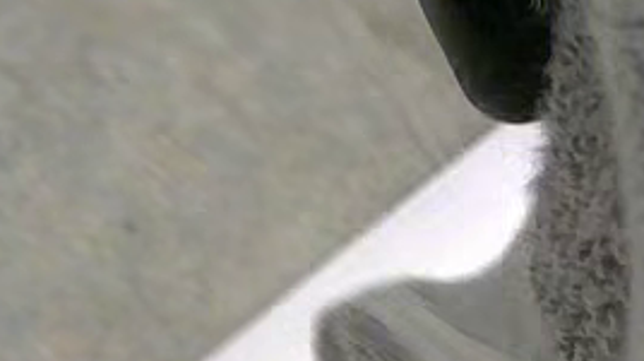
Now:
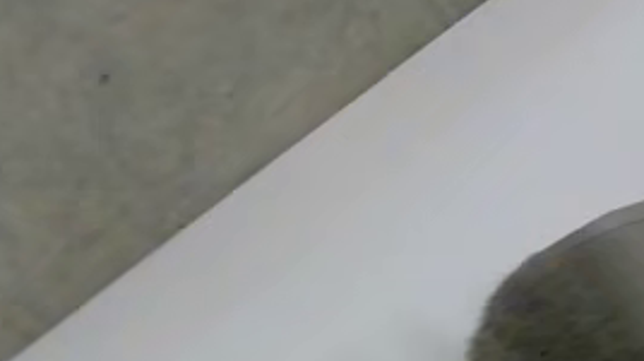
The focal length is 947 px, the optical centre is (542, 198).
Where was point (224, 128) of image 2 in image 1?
[238, 269]
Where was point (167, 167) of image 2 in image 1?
[185, 306]
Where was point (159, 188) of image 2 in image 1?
[179, 327]
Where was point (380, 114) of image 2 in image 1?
[379, 249]
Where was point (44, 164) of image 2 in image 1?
[75, 308]
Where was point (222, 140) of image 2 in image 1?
[235, 281]
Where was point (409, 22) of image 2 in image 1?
[403, 168]
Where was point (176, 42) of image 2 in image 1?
[195, 193]
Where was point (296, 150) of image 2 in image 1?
[303, 286]
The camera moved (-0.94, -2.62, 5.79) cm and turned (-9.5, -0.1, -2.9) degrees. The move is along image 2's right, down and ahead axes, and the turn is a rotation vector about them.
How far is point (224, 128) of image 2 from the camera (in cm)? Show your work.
Same point in image 1: (238, 269)
Lens distortion: small
Corrected for the turn = (238, 269) rotated by (9.5, 0.1, 2.9) degrees = (240, 96)
Parallax in y = 96 − 128 = -32 px
Pixels from centre = 96 − 198 = -102 px
Depth = (focal length × move down − pixels from centre × move ahead) / parallax = (947 × (-2.62) − (-102) × 5.79) / (-32) = (-2481.14 − (-590.58)) / (-32) = -1890.56 / (-32) = 59.1 cm
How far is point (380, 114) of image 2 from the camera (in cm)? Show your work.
Same point in image 1: (379, 249)
Lens distortion: small
Corrected for the turn = (379, 249) rotated by (9.5, 0.1, 2.9) degrees = (381, 83)
Parallax in y = 83 − 114 = -31 px
Pixels from centre = 83 − 198 = -115 px
Depth = (focal length × move down − pixels from centre × move ahead) / parallax = (947 × (-2.62) − (-115) × 5.79) / (-31) = (-2481.14 − (-665.85)) / (-31) = -1815.29 / (-31) = 58.6 cm
